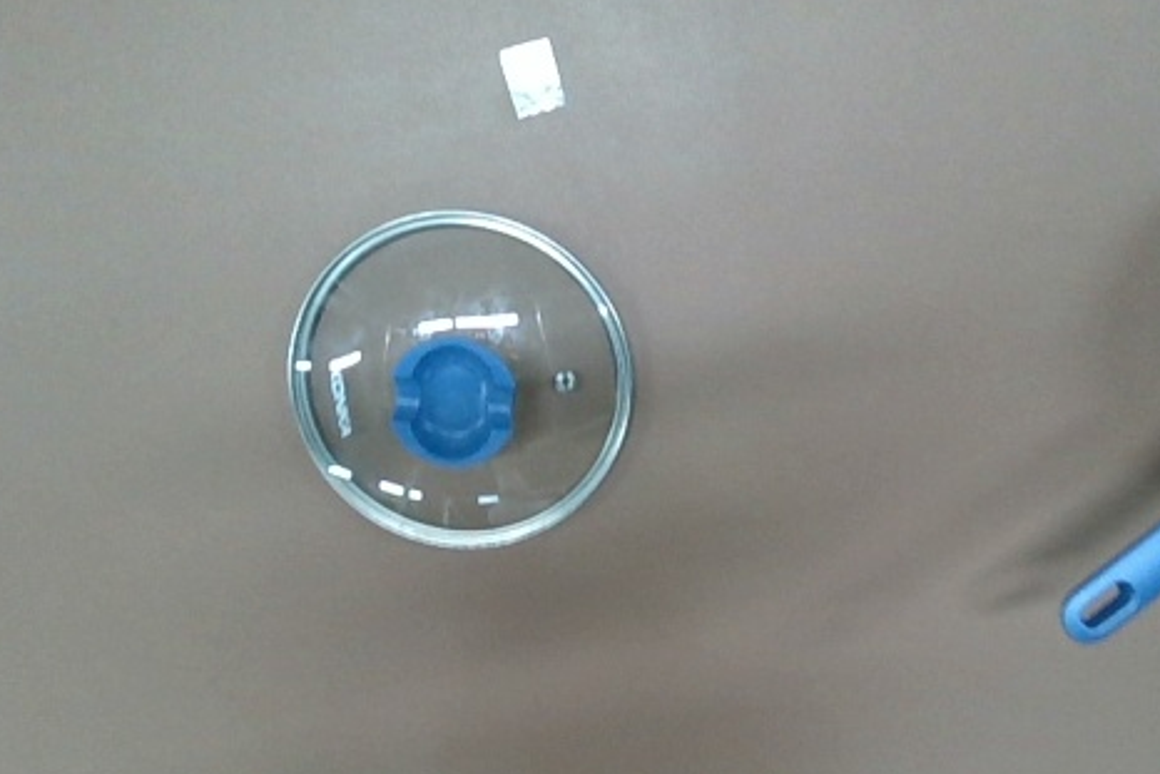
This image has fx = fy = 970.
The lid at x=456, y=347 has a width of 171 millimetres.
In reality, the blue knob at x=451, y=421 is 54 millimetres wide.
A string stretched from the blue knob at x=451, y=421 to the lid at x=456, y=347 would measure 35 millimetres.
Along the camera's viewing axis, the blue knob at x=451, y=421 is 451 millimetres out.
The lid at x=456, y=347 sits 441 millimetres from the camera.
